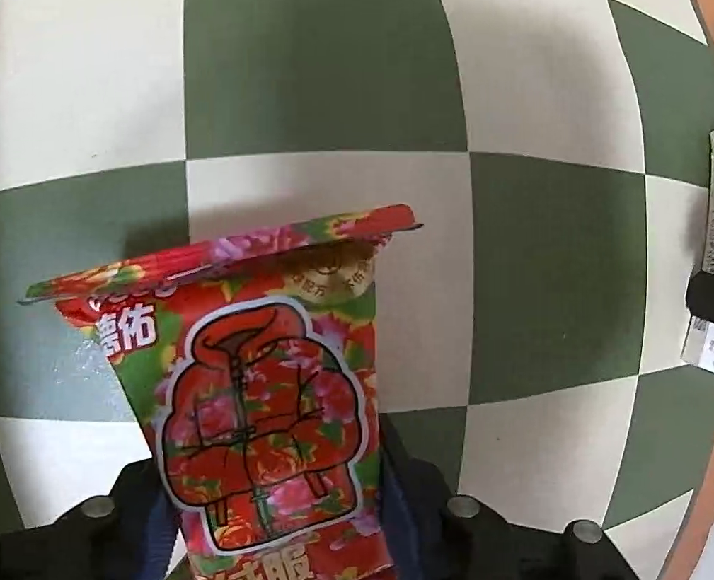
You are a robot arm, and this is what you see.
Operator: the depth at the red floral snack packet at column 266, row 387 (mm)? A rough figure will do. Leave out the unit.
Robot: 88
Operator: Do you think the surface at column 434, row 236 or the surface at column 122, row 573 is closer to the camera?
Robot: surface at column 122, row 573
Operator: Compute the depth of the surface at column 474, row 48 in camera coordinates. Report lengths in mm. A rough figure will do. Leave out the unit.
Robot: 106
Operator: How far away from the viewer does the surface at column 478, row 200 sit (mm)? A rough figure will do. Leave out the unit.
Robot: 111
